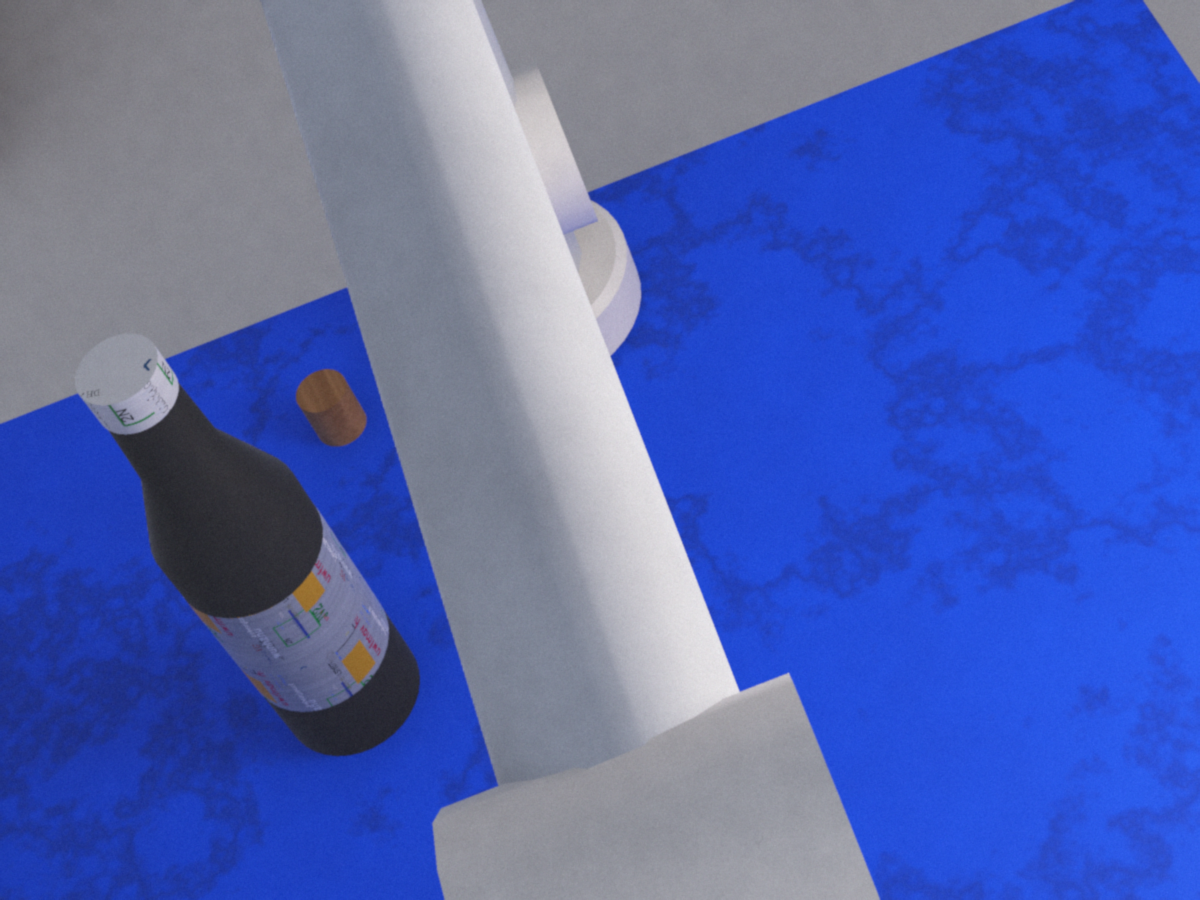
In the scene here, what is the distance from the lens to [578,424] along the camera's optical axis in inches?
18.86

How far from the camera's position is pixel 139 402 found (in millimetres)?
708

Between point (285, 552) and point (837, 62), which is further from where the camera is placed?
point (837, 62)

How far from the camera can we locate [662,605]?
0.454 metres

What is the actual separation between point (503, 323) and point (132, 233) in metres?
1.654

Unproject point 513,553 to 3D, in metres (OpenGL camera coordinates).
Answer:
(-0.019, -0.022, -0.460)

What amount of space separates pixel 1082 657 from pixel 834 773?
10.6cm

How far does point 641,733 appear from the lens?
432 millimetres

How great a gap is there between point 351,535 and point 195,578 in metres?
0.178

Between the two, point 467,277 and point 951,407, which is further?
point 951,407

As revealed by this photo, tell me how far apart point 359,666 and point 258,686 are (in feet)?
0.136

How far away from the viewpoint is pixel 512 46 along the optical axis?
82.35 inches

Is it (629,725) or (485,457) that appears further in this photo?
(485,457)

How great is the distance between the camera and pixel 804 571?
0.873m

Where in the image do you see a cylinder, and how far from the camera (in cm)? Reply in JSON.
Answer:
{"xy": [331, 407], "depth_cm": 95.2}

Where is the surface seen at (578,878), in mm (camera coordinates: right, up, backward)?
(-4, -83, -410)

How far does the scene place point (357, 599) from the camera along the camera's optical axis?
82.8 cm

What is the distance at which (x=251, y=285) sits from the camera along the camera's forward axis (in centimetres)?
199.7
